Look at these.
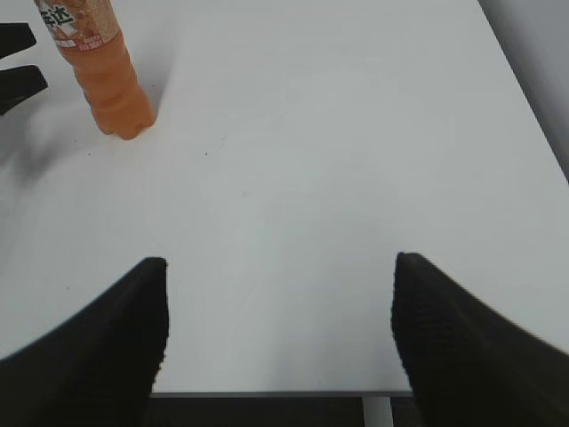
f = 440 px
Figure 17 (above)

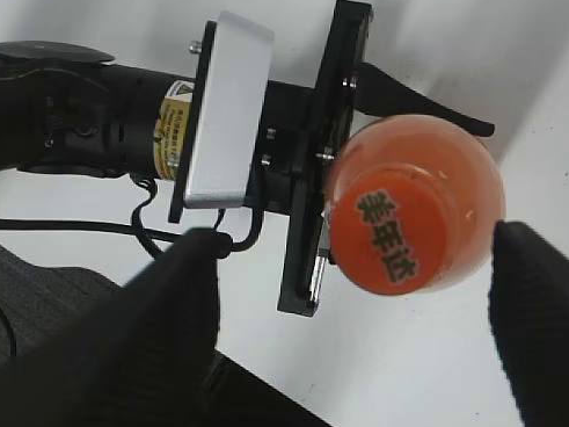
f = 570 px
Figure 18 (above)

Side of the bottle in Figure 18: right.
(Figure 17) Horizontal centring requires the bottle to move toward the right.
